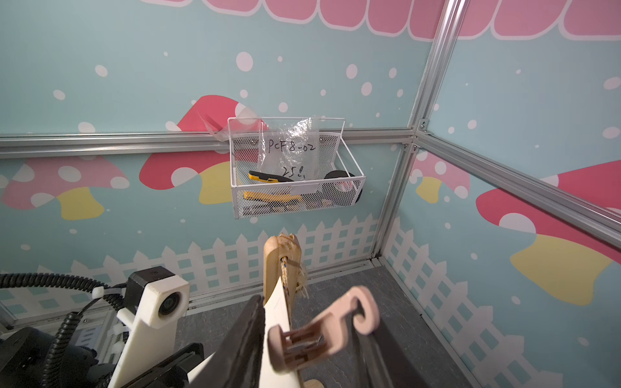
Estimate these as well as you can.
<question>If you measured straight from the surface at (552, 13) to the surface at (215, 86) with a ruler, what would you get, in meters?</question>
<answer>0.583 meters.</answer>
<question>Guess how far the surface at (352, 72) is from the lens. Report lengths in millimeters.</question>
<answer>485 millimeters.</answer>
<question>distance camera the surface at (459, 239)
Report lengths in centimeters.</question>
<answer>52.9 centimeters.</answer>
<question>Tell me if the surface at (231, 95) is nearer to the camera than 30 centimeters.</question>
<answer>No.</answer>
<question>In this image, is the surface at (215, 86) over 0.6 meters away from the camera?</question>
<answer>No.</answer>
